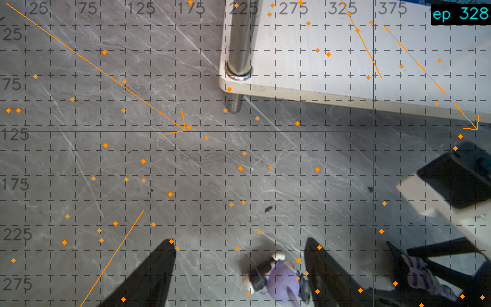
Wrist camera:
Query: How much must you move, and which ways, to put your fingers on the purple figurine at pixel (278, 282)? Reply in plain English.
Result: Roughly 36 millimeters to the right, 79 millimeters down and 25 millimeters forward.
